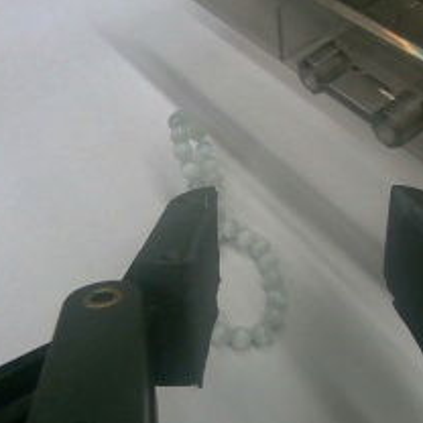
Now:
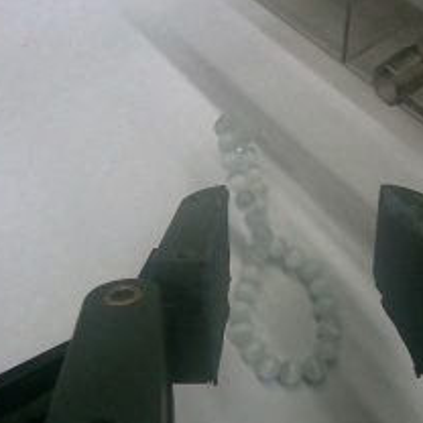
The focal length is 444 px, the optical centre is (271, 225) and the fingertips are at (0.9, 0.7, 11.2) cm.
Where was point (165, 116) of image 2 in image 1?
[130, 118]
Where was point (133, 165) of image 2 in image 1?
[101, 163]
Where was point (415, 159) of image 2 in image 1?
[357, 145]
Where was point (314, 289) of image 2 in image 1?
[262, 264]
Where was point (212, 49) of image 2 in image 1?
[175, 56]
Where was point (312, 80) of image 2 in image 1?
[266, 80]
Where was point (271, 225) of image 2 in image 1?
[225, 210]
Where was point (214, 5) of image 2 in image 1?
[178, 16]
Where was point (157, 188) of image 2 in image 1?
[124, 182]
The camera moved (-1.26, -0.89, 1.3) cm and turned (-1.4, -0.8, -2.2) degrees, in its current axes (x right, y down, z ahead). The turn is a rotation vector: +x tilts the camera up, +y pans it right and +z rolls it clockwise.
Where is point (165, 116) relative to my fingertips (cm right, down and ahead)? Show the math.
Match in image 1: (130, 118)
Lens distortion: small
Without the rotation = (130, 118) rotated by (1.4, 0.8, 2.2) degrees = (140, 102)
Parallax in x = 140 − 165 = -25 px
Pixels from centre = 140 − 271 = -131 px
Depth = (focal length × move right − pixels from centre × move ahead) ÷ parallax = (444 × (-1.26) − (-131) × 1.3) ÷ (-25) = (-559.44 − (-170.3)) ÷ (-25) = -389.14 ÷ (-25) = 15.6 cm
Right of the camera = (x − centre x) × depth ÷ focal length = (165 − 271) × 15.6 ÷ 444 = -3.7 cm
Down from the camera = (y − centre y) × depth ÷ focal length = (116 − 225) × 15.6 ÷ 444 = -3.8 cm
From the fingertips = (right, down, depth) − fingertips = (-3.7, -3.8, 15.6) − (0.9, 0.7, 11.2) = (-4.6, -4.5, 4.4) cm
Between the fingers? no
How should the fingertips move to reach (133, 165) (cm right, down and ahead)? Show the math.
Match in image 1: (101, 163)
Lens distortion: small
Without the rotation = (101, 163) rotated by (1.4, 0.8, 2.2) degrees = (110, 146)
Parallax in x = 110 − 133 = -23 px
Pixels from centre = 110 − 271 = -161 px
Depth = (focal length × move right − pixels from centre × move ahead) ÷ parallax = (444 × (-1.26) − (-161) × 1.3) ÷ (-23) = (-559.44 − (-209.3)) ÷ (-23) = -350.14 ÷ (-23) = 15.2 cm
Right of the camera = (x − centre x) × depth ÷ focal length = (133 − 271) × 15.2 ÷ 444 = -4.7 cm
Down from the camera = (y − centre y) × depth ÷ focal length = (165 − 225) × 15.2 ÷ 444 = -2.1 cm
From the fingertips = (right, down, depth) − fingertips = (-4.7, -2.1, 15.2) − (0.9, 0.7, 11.2) = (-5.6, -2.8, 4.0) cm
Between the fingers? no
